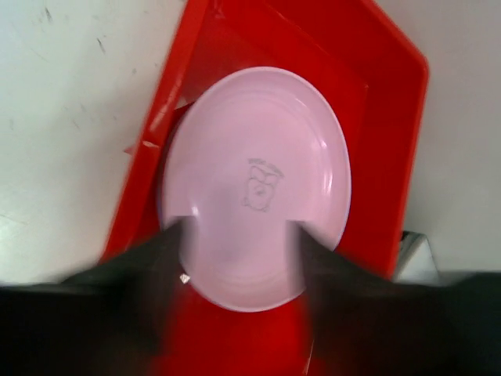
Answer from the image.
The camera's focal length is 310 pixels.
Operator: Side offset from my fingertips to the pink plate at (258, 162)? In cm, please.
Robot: 1.2 centimetres right
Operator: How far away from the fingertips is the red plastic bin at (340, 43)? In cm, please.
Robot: 29.3 centimetres
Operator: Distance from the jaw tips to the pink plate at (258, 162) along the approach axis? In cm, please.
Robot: 10.8 centimetres
